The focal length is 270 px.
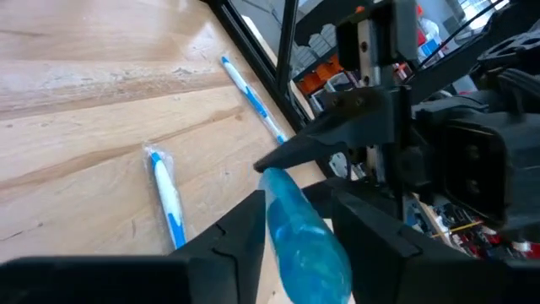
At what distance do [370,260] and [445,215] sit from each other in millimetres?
2508

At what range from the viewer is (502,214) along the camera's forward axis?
12.2 cm

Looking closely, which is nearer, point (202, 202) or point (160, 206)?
point (160, 206)

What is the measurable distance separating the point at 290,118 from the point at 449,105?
37.9cm

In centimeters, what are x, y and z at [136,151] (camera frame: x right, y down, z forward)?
(-11.7, -0.2, 23.5)

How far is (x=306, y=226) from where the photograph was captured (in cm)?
8.0

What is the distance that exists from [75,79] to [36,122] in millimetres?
57

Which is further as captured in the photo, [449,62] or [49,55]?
[449,62]

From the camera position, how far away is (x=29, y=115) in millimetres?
184

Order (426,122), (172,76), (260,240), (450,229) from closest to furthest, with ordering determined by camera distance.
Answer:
(260,240) → (426,122) → (172,76) → (450,229)

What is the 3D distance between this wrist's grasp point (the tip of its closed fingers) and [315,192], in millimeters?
71

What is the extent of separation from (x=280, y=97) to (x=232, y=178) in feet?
0.853

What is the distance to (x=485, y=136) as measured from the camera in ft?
0.417

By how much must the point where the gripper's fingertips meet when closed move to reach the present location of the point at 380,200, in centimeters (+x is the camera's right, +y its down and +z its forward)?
(5.4, 0.9, 5.2)

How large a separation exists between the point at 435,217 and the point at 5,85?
229.5cm

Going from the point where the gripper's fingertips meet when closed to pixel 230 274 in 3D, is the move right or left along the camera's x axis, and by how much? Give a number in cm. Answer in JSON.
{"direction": "left", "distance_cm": 1.9}

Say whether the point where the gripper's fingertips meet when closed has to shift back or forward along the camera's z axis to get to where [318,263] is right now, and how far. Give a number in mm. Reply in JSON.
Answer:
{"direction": "back", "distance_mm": 38}

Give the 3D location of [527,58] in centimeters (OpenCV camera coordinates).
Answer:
(17.6, -6.5, 18.6)

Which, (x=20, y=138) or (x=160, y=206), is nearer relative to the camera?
(x=20, y=138)

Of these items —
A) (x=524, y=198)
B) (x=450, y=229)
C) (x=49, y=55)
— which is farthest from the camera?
(x=450, y=229)

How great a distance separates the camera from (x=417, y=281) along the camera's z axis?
2.11 inches

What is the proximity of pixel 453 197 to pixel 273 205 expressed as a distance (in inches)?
4.42

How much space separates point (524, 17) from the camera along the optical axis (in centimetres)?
36.2

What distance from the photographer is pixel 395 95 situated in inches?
6.05

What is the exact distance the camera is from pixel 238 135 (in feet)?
1.232

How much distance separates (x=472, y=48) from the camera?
0.390 m

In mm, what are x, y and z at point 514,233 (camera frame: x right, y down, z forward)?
(110, 36, 122)
